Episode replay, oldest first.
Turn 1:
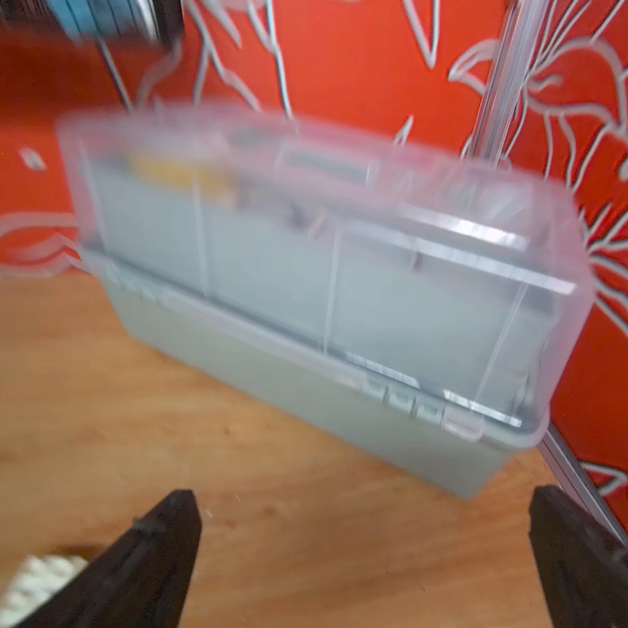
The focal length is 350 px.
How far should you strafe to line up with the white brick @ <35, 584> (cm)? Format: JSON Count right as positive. {"right_cm": -19.7}
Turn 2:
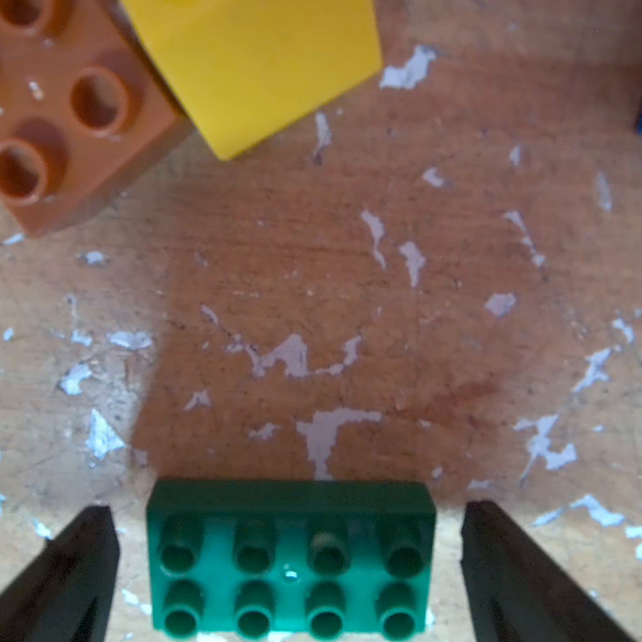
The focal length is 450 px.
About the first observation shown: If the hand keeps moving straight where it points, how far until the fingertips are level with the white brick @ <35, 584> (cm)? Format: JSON {"answer_cm": 5.4}
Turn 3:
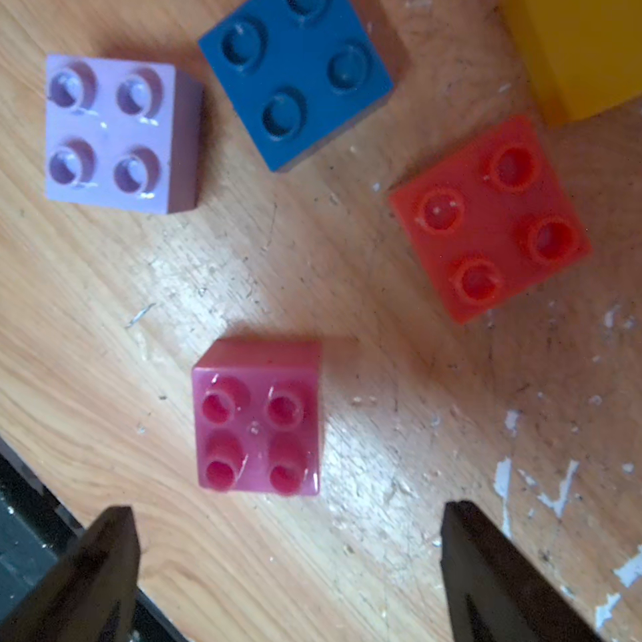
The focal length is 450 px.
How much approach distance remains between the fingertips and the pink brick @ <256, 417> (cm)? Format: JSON {"answer_cm": 2.0}
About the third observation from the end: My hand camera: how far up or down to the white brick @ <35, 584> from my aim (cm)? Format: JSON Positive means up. {"up_cm": -14.5}
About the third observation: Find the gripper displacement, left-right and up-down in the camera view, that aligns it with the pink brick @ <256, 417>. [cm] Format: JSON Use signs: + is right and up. {"right_cm": -0.9, "up_cm": 1.0}
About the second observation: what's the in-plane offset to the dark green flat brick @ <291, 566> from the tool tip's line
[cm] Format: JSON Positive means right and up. {"right_cm": 0.0, "up_cm": -0.9}
